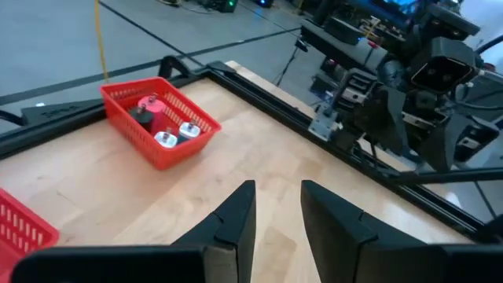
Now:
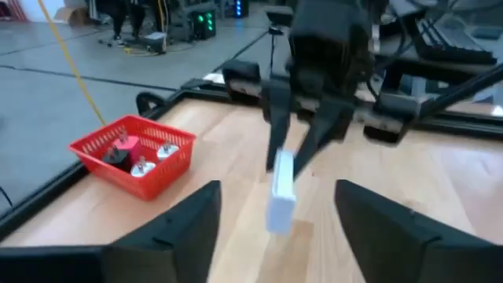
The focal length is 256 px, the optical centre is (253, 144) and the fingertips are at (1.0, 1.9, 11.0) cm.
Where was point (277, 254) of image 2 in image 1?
[263, 260]
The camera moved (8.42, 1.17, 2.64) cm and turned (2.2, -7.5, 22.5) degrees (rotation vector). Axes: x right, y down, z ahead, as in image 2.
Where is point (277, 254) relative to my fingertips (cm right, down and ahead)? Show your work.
In image 1: (263, 260)
Lens distortion: small
With the camera's turn undone = (263, 260) rotated by (-2.2, 7.5, -22.5) degrees = (344, 255)
Parallax in x = 344 - 277 = 67 px
Pixels from centre = 344 - 253 = 91 px
Depth = (focal length * move right - pixels from centre * move ahead) / parallax = (256 * 8.42 - 91 * 2.64) / 67 = (2155.52 - 240.24) / 67 = 1915.28 / 67 = 28.6 cm
Right of the camera = (x - centre x) * depth / focal length = (277 - 253) * 28.6 / 256 = 2.7 cm
Down from the camera = (y - centre y) * depth / focal length = (254 - 144) * 28.6 / 256 = 12.3 cm
Offset = (right, down, depth) - fingertips = (2.7, 12.3, 28.6) - (1.0, 1.9, 11.0) = (1.7, 10.4, 17.6) cm
Between the fingers? no
